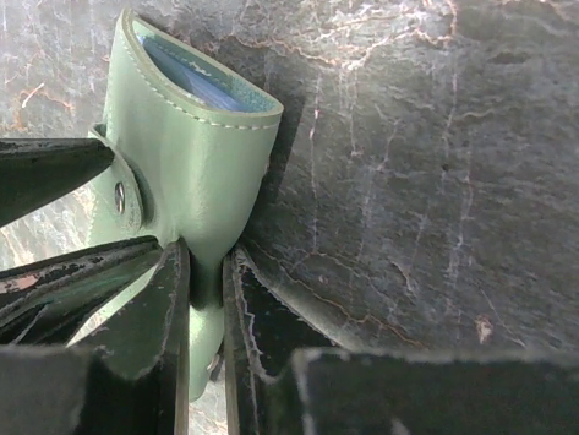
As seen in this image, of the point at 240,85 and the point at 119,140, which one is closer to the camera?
the point at 240,85

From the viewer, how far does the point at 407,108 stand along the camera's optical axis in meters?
0.109

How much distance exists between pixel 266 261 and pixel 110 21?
10.3cm

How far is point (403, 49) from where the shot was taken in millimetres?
107

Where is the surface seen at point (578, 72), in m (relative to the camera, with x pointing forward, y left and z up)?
(0.088, -0.045, 0.023)

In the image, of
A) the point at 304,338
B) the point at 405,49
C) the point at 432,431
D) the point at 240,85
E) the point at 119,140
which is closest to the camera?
the point at 432,431

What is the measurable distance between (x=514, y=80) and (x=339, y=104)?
3.7 centimetres

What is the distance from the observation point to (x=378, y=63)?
111mm

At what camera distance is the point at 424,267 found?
0.376 feet

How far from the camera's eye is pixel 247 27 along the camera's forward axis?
134 millimetres

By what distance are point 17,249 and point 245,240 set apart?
0.210 metres

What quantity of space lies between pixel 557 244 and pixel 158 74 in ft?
0.293

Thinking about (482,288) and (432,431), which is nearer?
(432,431)

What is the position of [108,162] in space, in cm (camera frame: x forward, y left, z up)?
(16.0, 5.7, 1.7)

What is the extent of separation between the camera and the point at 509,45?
94 mm

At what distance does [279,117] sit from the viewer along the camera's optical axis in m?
0.123

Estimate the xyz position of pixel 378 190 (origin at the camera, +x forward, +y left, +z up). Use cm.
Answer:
(11.8, -1.9, 0.6)

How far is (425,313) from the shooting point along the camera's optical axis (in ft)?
0.383

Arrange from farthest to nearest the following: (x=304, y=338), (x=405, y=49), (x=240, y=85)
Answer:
(x=240, y=85) > (x=405, y=49) > (x=304, y=338)

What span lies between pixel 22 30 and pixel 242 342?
22.2cm

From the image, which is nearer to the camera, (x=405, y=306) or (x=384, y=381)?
(x=384, y=381)

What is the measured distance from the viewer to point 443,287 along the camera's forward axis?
0.112 metres
